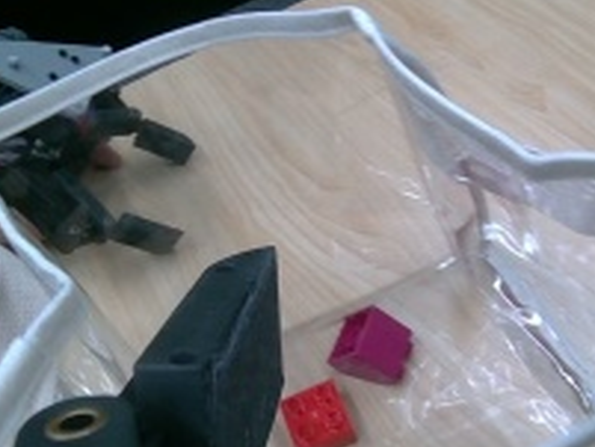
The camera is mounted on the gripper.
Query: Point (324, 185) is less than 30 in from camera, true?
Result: yes
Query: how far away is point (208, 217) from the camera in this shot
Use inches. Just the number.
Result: 18.2
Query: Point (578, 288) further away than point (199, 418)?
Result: yes
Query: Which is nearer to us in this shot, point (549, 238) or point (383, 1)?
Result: point (549, 238)
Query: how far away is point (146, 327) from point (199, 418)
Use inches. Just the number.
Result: 14.1
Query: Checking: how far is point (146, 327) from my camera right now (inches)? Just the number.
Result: 16.3
